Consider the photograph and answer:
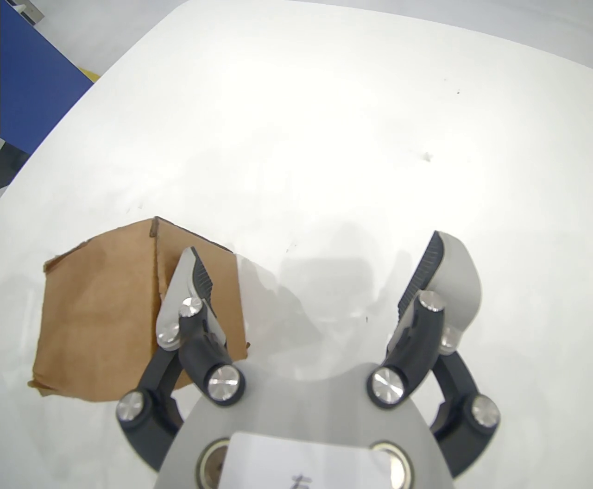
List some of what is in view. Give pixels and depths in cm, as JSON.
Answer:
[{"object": "carton", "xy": [97, 315], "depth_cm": 9.9}]

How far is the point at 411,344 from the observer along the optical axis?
6.8cm

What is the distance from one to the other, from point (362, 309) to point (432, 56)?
0.883 ft

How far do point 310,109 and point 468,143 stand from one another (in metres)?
0.149

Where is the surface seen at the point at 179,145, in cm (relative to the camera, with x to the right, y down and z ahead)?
(-14.7, -10.4, 24.5)

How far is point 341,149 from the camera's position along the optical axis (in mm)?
207

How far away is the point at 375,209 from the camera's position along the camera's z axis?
18.2 cm

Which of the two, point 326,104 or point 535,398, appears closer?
point 535,398

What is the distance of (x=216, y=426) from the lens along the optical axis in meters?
0.051

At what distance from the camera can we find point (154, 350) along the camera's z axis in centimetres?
8.9

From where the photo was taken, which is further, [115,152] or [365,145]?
[115,152]

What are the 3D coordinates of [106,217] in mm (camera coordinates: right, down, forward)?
(-225, -20, 230)

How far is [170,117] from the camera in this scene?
26.5 cm

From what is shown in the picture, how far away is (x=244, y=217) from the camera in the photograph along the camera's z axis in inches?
7.87

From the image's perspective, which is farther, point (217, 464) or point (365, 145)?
point (365, 145)

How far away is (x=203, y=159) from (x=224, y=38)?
222 millimetres

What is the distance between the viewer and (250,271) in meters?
0.182

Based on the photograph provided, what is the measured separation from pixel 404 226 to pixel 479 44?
0.231m
